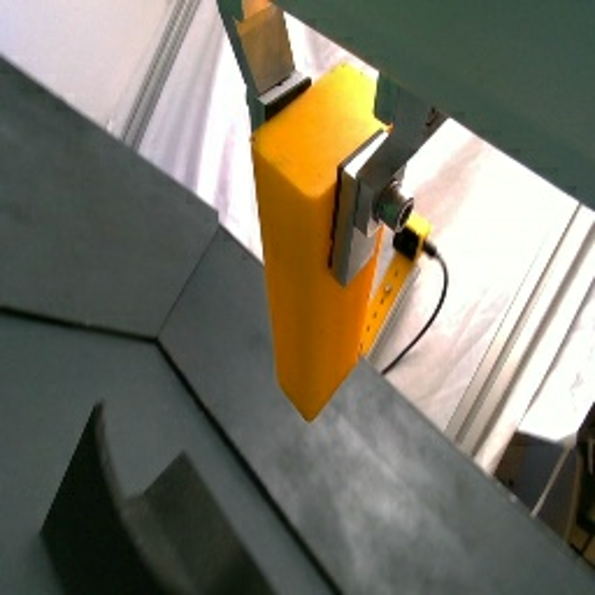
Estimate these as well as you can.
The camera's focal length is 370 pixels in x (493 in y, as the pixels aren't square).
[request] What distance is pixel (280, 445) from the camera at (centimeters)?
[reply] 43.9 cm
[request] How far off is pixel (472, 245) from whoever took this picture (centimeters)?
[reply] 56.9 cm
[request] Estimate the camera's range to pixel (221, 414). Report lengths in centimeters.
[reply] 46.0 cm
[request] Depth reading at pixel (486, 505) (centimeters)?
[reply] 40.9 cm
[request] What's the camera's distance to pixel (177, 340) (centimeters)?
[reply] 52.5 cm
